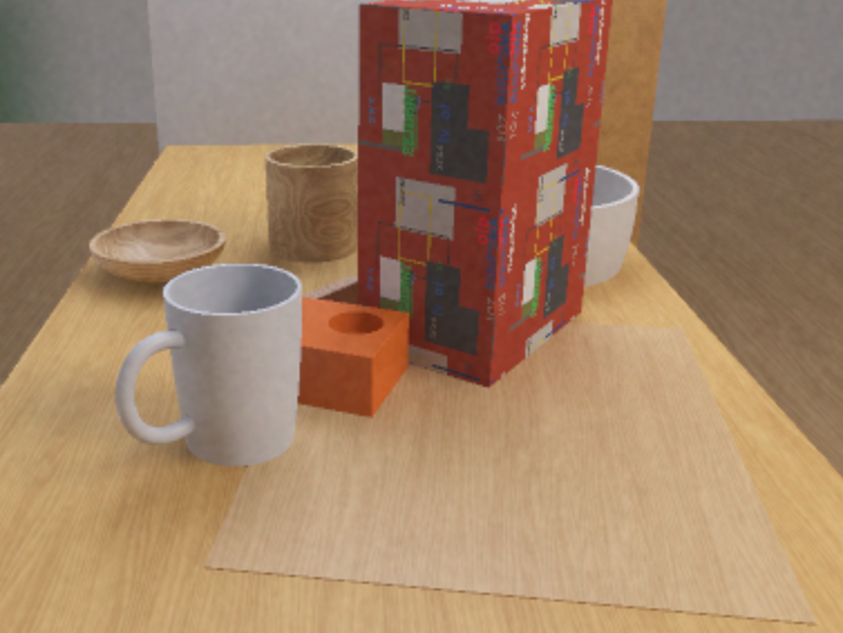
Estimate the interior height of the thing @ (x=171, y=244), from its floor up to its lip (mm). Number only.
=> 29
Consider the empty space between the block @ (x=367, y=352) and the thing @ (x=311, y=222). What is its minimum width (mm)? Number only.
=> 183
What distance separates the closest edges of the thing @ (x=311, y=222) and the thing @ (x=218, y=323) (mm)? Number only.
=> 267
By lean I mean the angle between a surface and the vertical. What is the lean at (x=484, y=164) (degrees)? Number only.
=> 0
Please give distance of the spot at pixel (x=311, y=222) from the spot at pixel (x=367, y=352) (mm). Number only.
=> 278
